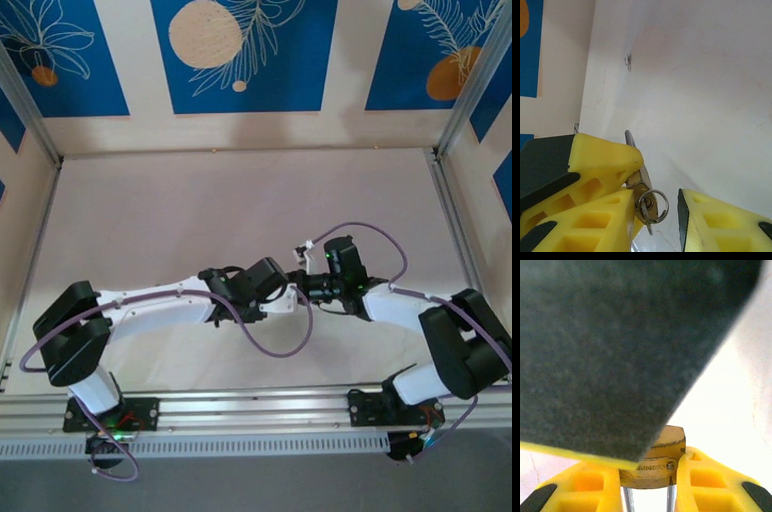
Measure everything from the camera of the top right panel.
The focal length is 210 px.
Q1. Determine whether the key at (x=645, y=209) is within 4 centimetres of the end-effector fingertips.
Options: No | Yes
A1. Yes

